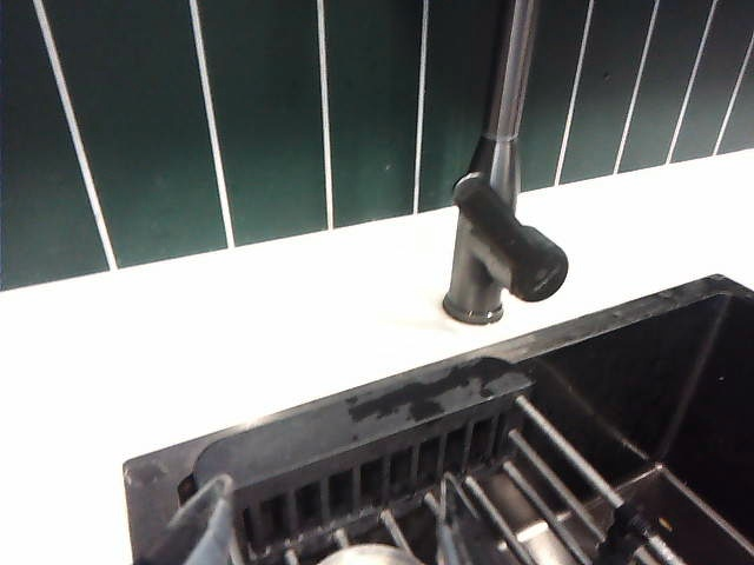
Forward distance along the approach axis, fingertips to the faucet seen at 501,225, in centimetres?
approx. 25.7 cm

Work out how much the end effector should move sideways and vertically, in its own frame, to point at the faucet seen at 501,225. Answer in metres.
0.081 m right, 0.055 m down

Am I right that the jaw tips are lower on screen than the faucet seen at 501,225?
yes

